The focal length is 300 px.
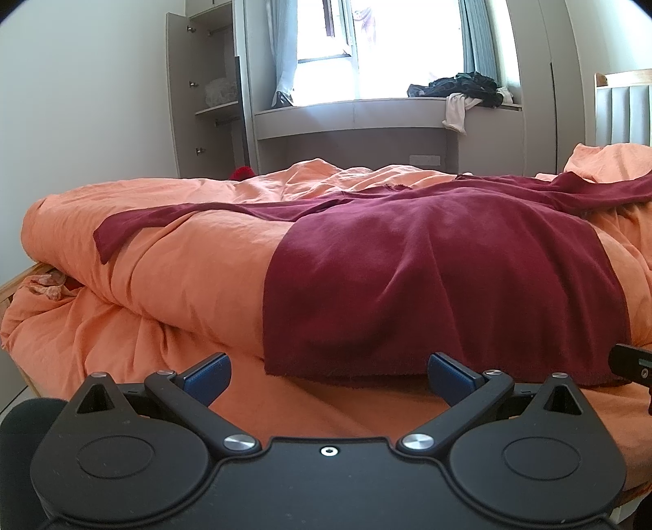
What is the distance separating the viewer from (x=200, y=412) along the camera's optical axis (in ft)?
0.237

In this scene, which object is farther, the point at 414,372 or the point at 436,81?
the point at 436,81

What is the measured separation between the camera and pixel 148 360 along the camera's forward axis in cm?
30.5

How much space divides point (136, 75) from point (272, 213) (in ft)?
6.185

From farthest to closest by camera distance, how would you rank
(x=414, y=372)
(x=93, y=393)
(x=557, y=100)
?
(x=557, y=100) > (x=414, y=372) > (x=93, y=393)

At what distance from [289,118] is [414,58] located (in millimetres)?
1304

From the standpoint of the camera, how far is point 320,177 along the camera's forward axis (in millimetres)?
850

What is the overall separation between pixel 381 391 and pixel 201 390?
0.601ft

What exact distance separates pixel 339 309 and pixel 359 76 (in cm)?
264.6

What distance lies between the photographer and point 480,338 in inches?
9.20

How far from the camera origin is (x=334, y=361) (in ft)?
0.795

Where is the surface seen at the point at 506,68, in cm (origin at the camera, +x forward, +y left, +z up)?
(151.5, -127.7, 154.6)

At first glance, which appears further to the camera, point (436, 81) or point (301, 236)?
point (436, 81)

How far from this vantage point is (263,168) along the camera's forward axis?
2028 mm

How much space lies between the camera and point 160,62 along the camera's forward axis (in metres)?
1.478

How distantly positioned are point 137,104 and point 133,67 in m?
0.283

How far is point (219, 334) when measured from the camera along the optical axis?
29.5 centimetres

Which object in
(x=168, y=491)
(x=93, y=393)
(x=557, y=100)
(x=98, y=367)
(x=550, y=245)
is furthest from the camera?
(x=557, y=100)

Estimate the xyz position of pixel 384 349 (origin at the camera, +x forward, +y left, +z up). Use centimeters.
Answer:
(23.6, -4.3, -5.4)

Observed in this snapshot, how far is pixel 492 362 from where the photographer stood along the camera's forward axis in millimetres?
233

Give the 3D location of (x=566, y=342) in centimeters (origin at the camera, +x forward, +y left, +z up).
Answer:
(23.2, -23.6, -6.0)

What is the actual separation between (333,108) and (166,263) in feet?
5.997
